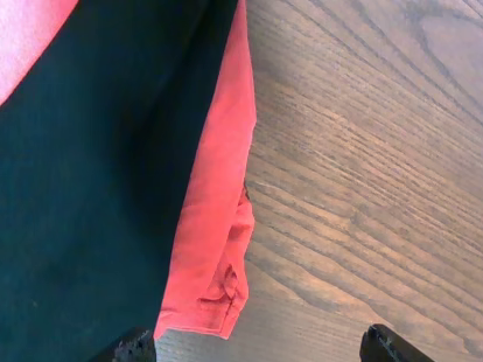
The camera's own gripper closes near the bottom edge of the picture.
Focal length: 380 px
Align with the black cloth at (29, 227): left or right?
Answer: Left for the black cloth at (29, 227).
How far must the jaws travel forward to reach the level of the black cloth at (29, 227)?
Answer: Around 0.096m forward.
